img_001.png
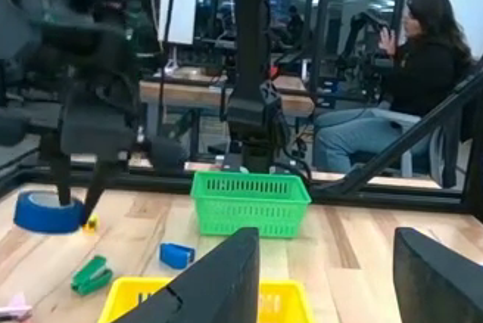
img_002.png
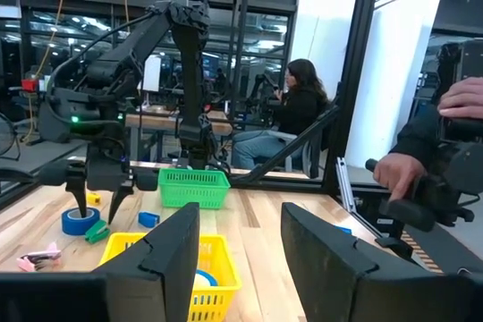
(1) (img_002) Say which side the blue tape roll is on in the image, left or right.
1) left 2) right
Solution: 1
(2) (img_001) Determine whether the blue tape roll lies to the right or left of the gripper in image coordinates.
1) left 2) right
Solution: 1
